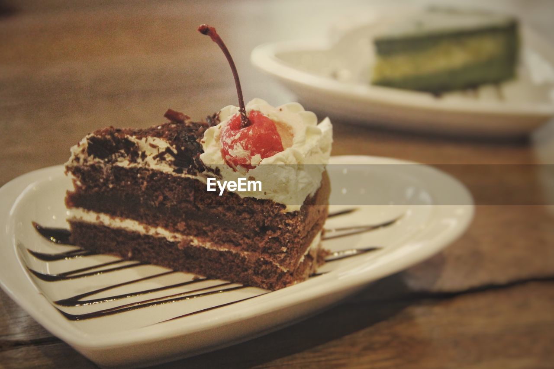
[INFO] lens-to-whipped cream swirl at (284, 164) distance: 22.4 centimeters
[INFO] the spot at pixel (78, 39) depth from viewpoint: 21.7 centimeters
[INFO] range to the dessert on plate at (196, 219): 25.5 centimeters
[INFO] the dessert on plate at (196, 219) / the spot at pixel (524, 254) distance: 17.1 centimeters
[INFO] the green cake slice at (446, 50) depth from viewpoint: 35.8 centimeters
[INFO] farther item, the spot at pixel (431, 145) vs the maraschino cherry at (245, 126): The spot at pixel (431, 145)
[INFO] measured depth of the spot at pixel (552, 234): 32.7 centimeters
